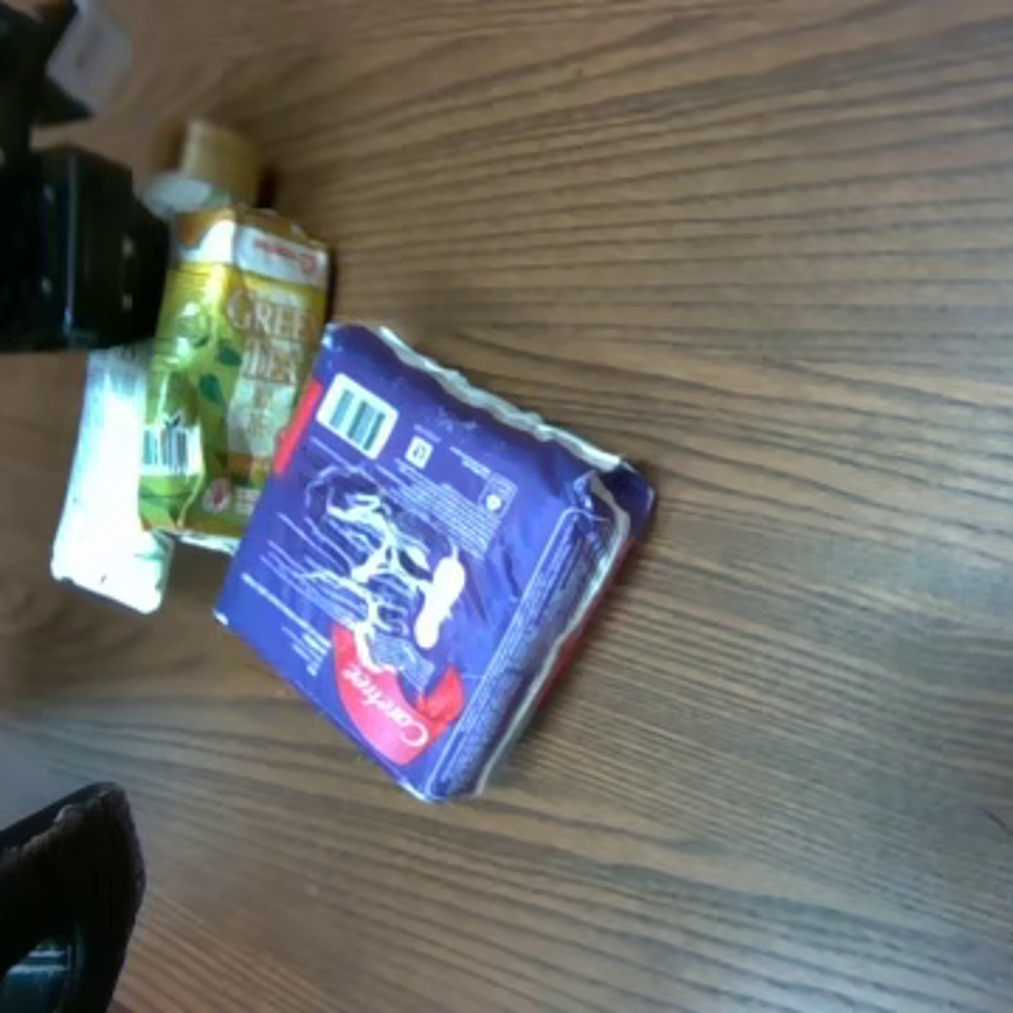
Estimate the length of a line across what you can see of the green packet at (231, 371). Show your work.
True size ≈ 13.3 cm
Edges: (203, 534), (260, 213)
Size in the image = √((260 − 203)² + (534 − 213)²) = 326 px
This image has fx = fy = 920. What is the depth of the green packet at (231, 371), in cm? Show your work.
Distance = focal length × true size / size in the image = 920 × 13.3 / 326 = 37.5 cm
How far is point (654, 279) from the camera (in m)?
0.329
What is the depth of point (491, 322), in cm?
36.2
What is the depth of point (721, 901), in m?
0.305
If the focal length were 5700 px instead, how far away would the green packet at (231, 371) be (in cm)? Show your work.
Distance = focal length × true size / size in the image = 5700 × 13.3 / 326 = 232.5 cm
